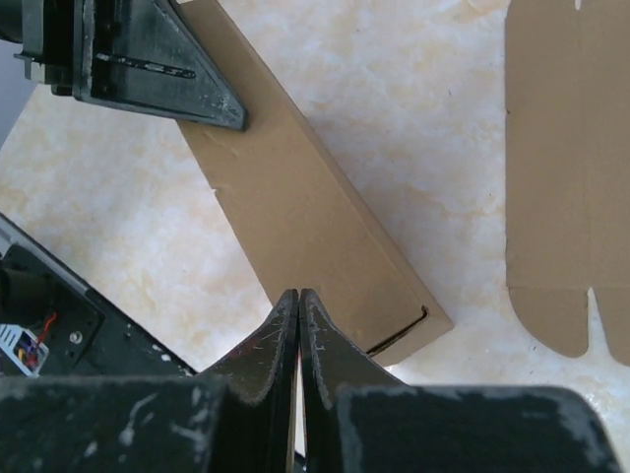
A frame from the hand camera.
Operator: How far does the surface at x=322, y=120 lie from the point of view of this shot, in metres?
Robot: approx. 0.450 metres
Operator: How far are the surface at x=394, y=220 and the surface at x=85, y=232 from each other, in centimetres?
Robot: approx. 38.8 centimetres
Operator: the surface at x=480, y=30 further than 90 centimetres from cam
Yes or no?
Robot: no
